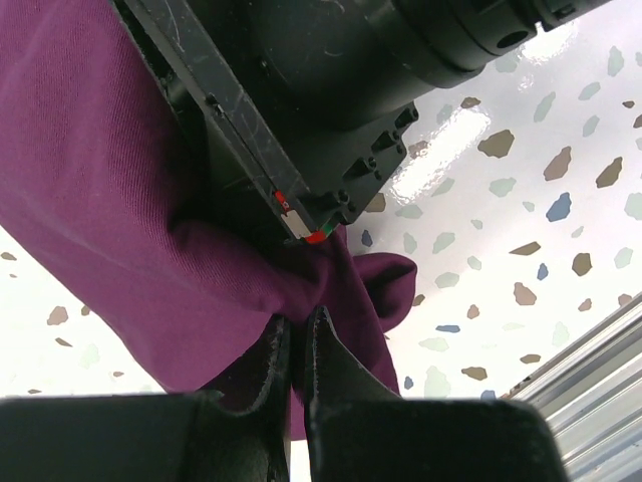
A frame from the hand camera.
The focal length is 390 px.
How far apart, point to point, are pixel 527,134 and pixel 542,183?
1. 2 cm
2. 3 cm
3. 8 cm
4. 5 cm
2

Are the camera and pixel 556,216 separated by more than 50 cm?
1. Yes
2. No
2

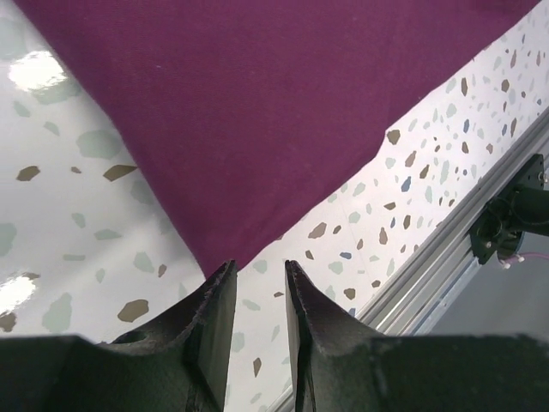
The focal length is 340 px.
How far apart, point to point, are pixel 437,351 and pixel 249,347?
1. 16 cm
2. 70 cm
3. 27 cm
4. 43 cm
3

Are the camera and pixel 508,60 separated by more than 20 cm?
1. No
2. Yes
2

